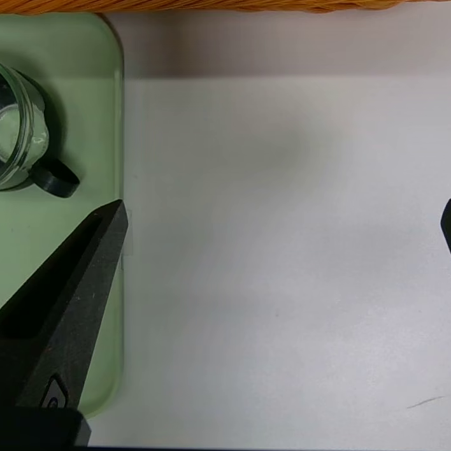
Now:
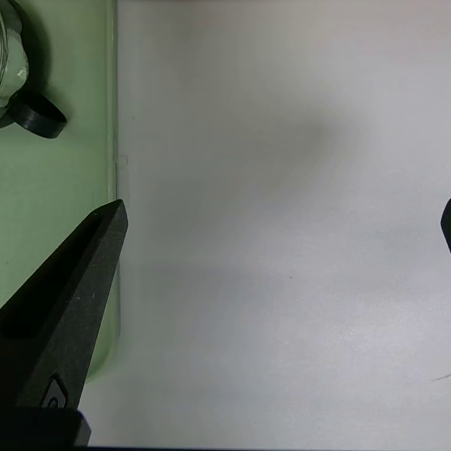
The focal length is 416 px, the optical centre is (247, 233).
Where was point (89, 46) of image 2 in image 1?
[99, 117]
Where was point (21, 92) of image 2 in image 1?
[42, 158]
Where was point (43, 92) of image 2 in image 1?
[59, 157]
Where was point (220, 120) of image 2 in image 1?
[212, 178]
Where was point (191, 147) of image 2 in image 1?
[187, 202]
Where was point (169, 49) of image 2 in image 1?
[168, 119]
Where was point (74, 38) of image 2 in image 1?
[87, 111]
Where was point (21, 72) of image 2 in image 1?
[42, 140]
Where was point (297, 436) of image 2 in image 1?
out of view
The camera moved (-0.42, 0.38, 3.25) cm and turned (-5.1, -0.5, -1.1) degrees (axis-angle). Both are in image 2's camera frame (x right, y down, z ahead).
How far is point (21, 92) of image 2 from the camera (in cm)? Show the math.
Match in image 1: (42, 158)
Lens distortion: small
With the camera's turn undone = (42, 158) rotated by (5.1, 0.5, 1.1) degrees = (44, 115)
Parallax in x = 44 - 21 = 23 px
Pixels from centre = 44 - 247 = -203 px
Depth = (focal length * move right - pixels from centre * move ahead) / parallax = (416 * (-0.42) - (-203) * 3.25) / 23 = (-174.72 - (-659.75)) / 23 = 485.03 / 23 = 21.1 cm
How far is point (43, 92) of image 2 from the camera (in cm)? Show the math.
Match in image 1: (59, 157)
Lens distortion: small
With the camera's turn undone = (59, 157) rotated by (5.1, 0.5, 1.1) degrees = (61, 115)
Parallax in y = 115 - 92 = 23 px
Pixels from centre = 115 - 233 = -118 px
Depth = (focal length * move down - pixels from centre * move ahead) / parallax = (416 * 0.38 - (-118) * 3.25) / 23 = (158.08 - (-383.5)) / 23 = 541.58 / 23 = 23.5 cm
